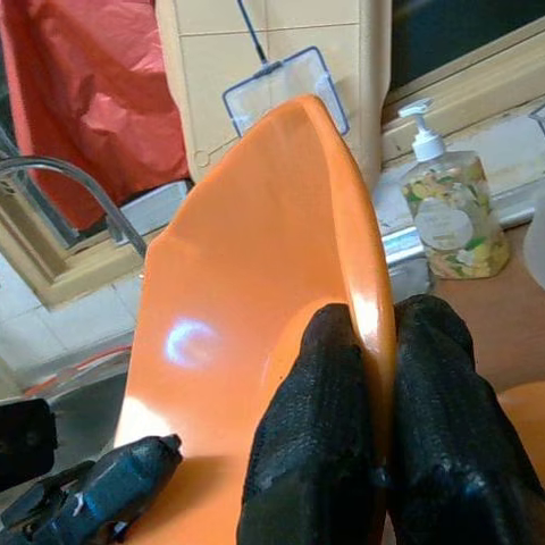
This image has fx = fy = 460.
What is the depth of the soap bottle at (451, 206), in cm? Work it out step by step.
Physical size ≈ 18.1 cm
Endpoints: (416, 102), (475, 277)
Size in pixels = √((475 − 416)² + (277 − 102)²) = 185 px
Depth = focal length × physical size / size in pixels = 460 × 18.1 / 185 = 45.0 cm
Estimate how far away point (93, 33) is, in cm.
62.5
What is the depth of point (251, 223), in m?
0.198
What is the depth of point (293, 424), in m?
0.062
